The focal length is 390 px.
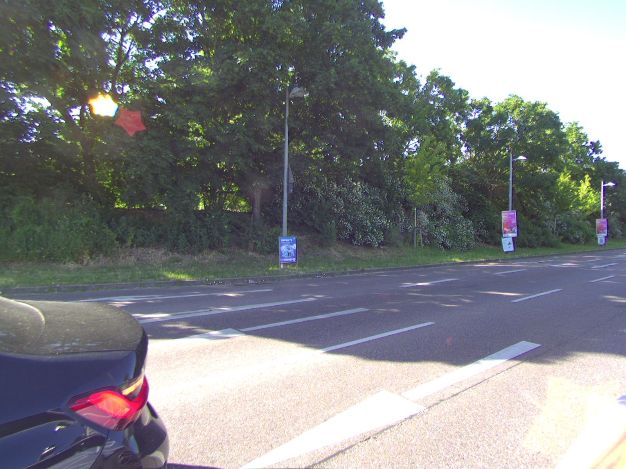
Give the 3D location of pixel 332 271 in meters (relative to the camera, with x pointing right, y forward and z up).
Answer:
(0.68, 13.79, -1.26)

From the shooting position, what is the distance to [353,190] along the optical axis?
72.3 ft

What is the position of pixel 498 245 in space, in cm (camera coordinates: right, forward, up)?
(1379, 2977, -76)

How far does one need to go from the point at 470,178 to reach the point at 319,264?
1970 centimetres

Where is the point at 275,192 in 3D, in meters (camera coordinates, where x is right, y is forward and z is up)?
(-1.87, 19.33, 2.02)

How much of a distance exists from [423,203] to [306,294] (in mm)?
19006

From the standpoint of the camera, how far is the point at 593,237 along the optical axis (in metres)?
42.4

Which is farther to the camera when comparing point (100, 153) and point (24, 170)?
point (24, 170)

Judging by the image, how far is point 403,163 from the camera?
25375 millimetres

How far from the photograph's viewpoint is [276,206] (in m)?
18.8

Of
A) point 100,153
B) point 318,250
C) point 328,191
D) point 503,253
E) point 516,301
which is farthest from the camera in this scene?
point 503,253

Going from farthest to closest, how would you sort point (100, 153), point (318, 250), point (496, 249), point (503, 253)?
point (496, 249) → point (503, 253) → point (318, 250) → point (100, 153)

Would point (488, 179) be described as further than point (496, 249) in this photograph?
Yes

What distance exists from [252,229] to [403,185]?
45.7 ft

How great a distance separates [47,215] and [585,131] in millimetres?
58630

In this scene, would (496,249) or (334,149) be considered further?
(496,249)

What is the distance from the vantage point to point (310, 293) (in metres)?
9.47

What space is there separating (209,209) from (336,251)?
6.29 metres

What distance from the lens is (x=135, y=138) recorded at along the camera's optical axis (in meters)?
11.6

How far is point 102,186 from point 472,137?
2444 cm

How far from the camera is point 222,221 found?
15.1 m

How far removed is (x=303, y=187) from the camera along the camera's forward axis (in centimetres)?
2056

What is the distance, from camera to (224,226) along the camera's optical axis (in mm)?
15551
